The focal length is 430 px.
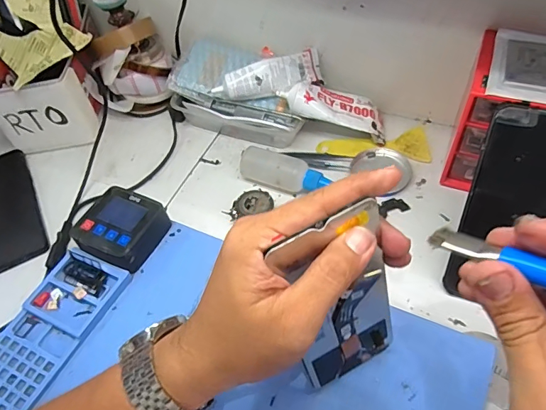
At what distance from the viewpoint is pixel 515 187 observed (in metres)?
0.350

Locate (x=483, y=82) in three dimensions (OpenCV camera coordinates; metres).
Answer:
(0.180, -0.105, 0.370)

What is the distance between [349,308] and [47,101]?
411 millimetres

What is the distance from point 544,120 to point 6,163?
566 millimetres

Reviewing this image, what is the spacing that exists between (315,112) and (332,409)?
0.298 m

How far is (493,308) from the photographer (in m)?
0.190

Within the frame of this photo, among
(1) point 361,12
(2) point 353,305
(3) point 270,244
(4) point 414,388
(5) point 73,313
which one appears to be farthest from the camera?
(1) point 361,12

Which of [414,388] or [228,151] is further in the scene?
[228,151]

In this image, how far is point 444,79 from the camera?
480 mm

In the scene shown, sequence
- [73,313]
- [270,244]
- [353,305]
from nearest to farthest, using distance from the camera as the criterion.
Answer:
[270,244] < [353,305] < [73,313]

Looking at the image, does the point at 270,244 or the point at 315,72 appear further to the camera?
the point at 315,72

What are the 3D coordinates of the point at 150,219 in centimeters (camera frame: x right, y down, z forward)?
(-11.6, 1.4, 41.0)

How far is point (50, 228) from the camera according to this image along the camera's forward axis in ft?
1.467

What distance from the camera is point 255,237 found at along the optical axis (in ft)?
0.740

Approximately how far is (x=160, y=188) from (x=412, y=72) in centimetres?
31.4

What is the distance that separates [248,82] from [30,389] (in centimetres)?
36.1

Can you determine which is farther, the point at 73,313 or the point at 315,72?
the point at 315,72

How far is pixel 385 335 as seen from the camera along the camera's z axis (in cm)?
32.3

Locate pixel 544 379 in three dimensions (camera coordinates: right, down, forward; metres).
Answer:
(0.105, 0.067, 0.165)

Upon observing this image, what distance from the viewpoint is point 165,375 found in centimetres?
24.2

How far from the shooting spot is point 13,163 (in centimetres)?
52.3

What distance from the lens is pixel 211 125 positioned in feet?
1.755

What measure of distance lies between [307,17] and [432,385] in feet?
1.287
